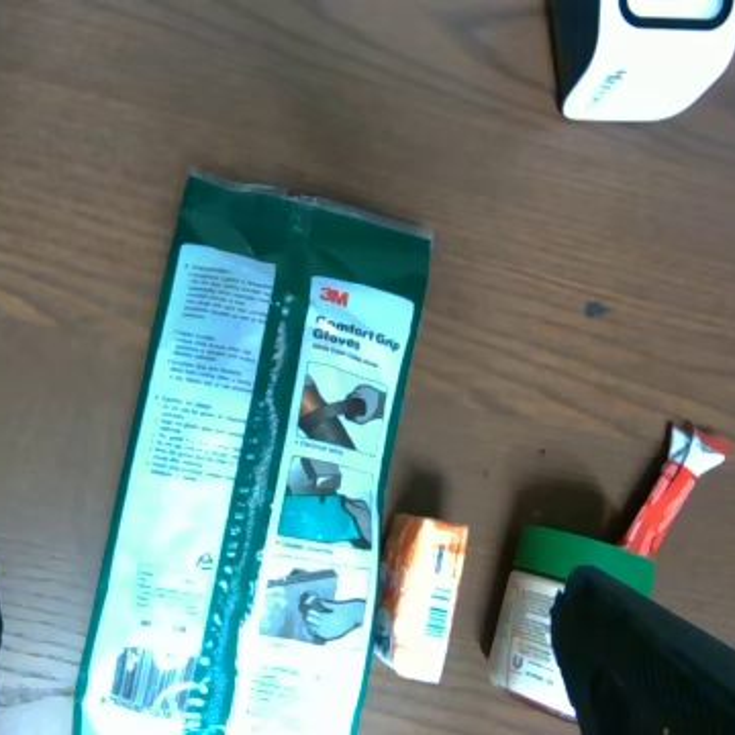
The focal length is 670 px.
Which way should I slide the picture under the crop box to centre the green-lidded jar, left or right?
left

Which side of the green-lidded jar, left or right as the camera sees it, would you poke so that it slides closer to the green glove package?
right

